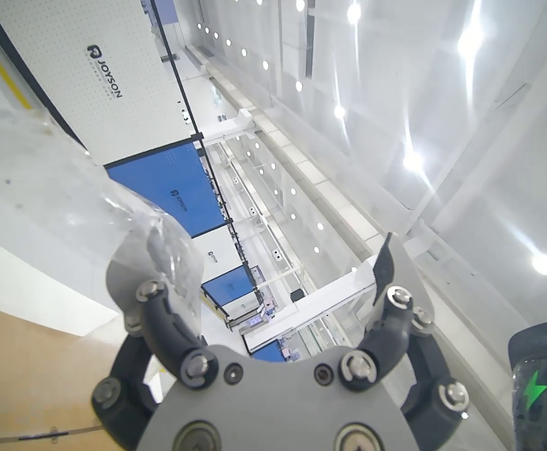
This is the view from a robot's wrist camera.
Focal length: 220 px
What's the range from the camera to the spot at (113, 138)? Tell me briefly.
Approximately 6.4 feet.

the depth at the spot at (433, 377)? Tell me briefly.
Close to 0.2 feet.

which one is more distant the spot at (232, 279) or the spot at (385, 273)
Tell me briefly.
The spot at (232, 279) is farther.

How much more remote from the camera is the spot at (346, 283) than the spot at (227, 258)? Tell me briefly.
Close to 4.9 feet.

